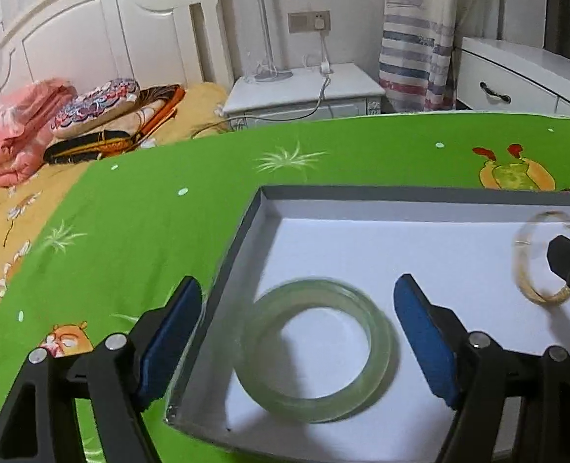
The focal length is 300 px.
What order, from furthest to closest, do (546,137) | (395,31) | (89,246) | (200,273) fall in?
(395,31) > (546,137) > (89,246) > (200,273)

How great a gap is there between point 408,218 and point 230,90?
45.42 inches

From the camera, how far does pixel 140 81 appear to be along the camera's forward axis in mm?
1127

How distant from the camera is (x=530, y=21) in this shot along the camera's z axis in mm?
555

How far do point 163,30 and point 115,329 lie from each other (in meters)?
1.265

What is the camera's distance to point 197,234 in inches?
9.45

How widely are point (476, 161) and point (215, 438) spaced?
1.046ft

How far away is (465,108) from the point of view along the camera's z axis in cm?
72.1

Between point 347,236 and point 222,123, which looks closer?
point 347,236

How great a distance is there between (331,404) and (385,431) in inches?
1.33

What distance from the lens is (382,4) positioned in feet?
3.157

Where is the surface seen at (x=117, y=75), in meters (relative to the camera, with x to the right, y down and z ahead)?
(-0.778, -0.687, 1.093)

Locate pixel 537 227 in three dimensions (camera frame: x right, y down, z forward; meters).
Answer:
(0.201, 0.002, 0.181)

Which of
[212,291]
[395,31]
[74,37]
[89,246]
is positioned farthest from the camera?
[74,37]

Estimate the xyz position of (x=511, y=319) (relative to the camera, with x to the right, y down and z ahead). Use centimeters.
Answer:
(13.6, 5.8, 14.1)

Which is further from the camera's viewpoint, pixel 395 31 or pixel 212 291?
pixel 395 31

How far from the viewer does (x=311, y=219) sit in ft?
0.751

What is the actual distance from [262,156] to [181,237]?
0.428 ft

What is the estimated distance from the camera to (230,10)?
979 mm

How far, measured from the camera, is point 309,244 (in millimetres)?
213

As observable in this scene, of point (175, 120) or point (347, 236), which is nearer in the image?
point (347, 236)

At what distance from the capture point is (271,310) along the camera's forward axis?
0.164 metres

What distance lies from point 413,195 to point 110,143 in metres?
0.877
